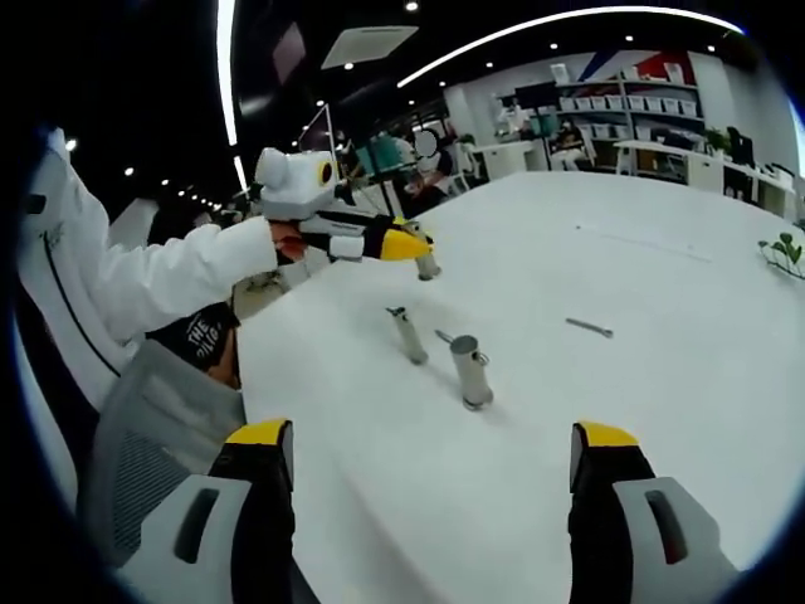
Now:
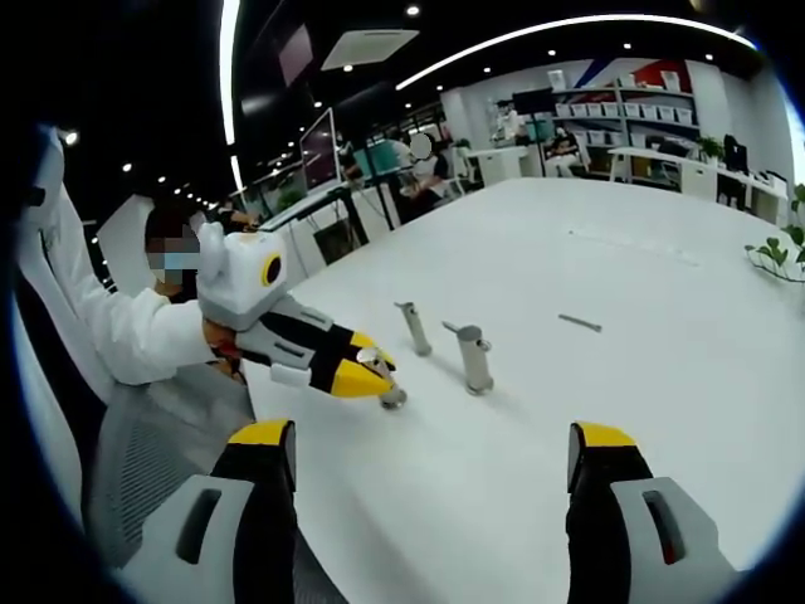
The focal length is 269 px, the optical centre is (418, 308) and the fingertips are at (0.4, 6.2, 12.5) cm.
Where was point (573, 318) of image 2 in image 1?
[582, 322]
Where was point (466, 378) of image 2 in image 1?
[462, 391]
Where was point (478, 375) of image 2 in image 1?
[476, 389]
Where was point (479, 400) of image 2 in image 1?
[478, 415]
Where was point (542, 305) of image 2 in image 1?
[547, 308]
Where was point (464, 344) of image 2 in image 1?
[458, 357]
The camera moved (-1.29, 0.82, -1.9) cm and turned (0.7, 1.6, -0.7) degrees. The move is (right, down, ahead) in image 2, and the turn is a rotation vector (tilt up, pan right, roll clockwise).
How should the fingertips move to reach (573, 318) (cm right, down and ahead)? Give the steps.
In image 1: (582, 322)
Lens distortion: too large to triangulate
Depth ≈ 26.1 cm
Right of the camera ≈ 17.1 cm
Down from the camera ≈ 1.1 cm
Offset = (right, down, depth) − fingertips = (17.1, 1.1, 26.1) − (0.4, 6.2, 12.5) = (16.7, -5.1, 13.6) cm
Is that point where the fingertips would close? no
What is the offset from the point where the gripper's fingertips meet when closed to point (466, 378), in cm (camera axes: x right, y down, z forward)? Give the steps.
In image 1: (462, 391)
Lens distortion: small
Without the rotation = (462, 391) rotated by (-0.7, -1.6, 0.7) degrees = (453, 395)
Parallax in y = 395 − 378 = 17 px
Pixels from centre = 395 − 308 = 87 px
Depth = (focal length × move down − pixels from centre × move ahead) ÷ parallax = (269 × 0.82 − 87 × (-1.9)) ÷ 17 = (220.58 − (-165.3)) ÷ 17 = 385.88 ÷ 17 = 22.7 cm
Right of the camera ≈ 4.2 cm
Down from the camera ≈ 6.0 cm
Offset = (right, down, depth) − fingertips = (4.2, 6.0, 22.7) − (0.4, 6.2, 12.5) = (3.8, -0.2, 10.2) cm
Is that point where the fingertips would close? no
